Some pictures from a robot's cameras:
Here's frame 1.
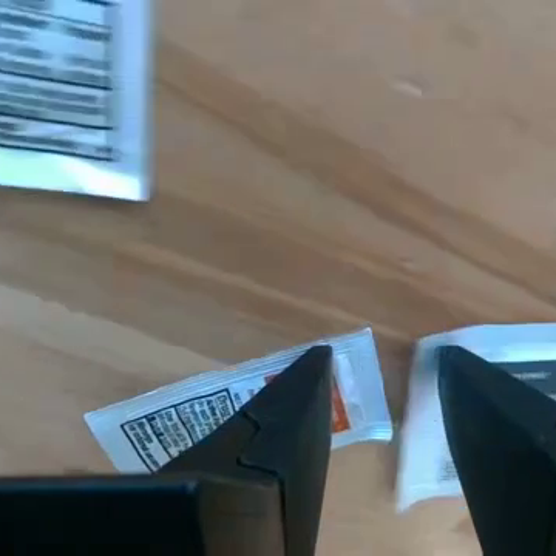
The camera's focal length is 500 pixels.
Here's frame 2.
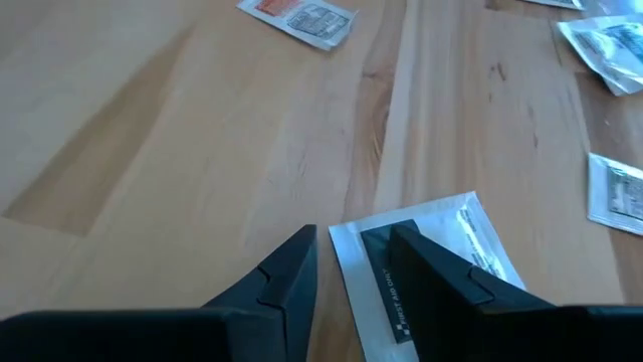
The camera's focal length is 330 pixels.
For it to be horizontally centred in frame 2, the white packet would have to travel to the left.
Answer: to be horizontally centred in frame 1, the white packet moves right.
